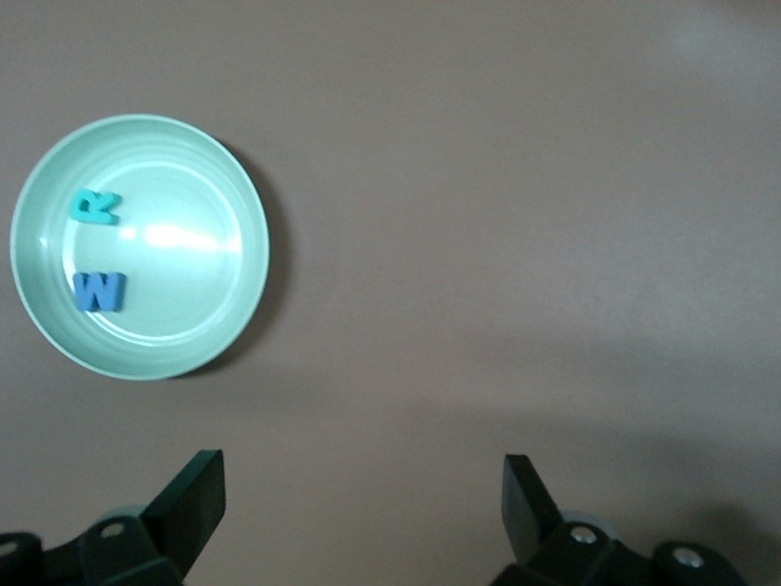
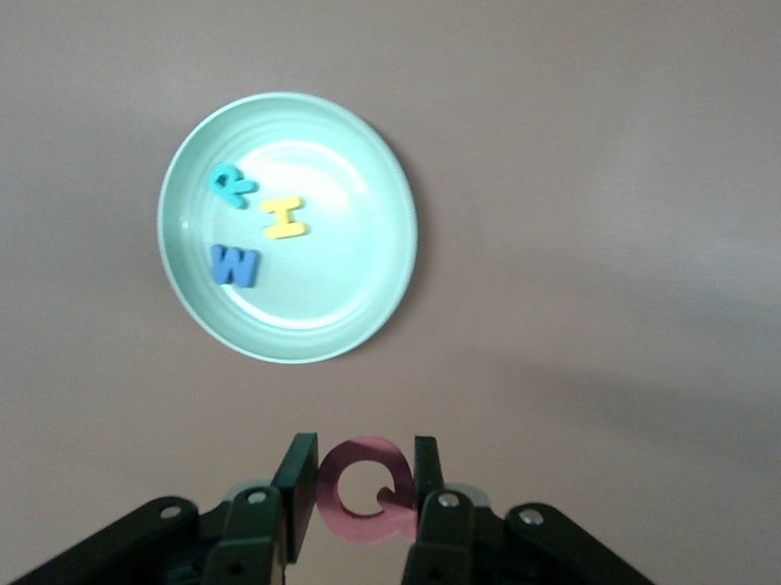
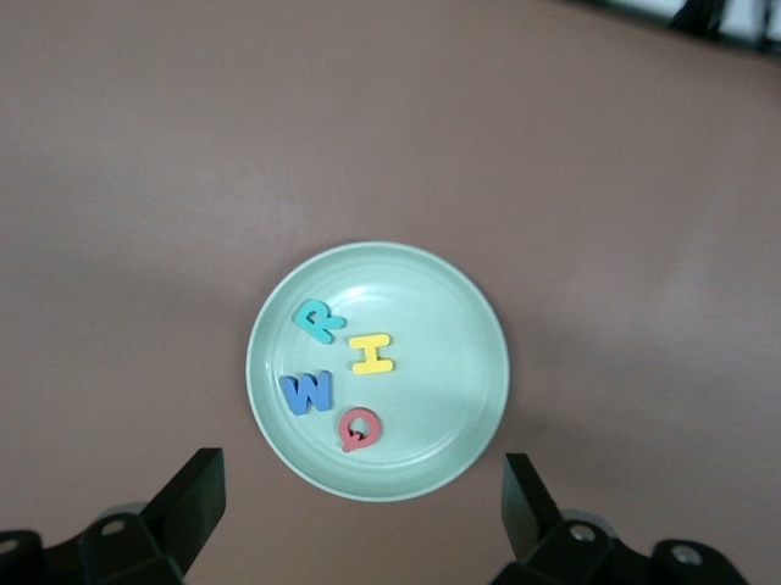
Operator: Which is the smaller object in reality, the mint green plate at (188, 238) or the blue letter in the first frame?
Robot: The blue letter.
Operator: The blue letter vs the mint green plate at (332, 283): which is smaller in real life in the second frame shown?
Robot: The blue letter.
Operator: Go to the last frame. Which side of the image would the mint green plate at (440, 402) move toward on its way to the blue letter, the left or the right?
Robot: Left.
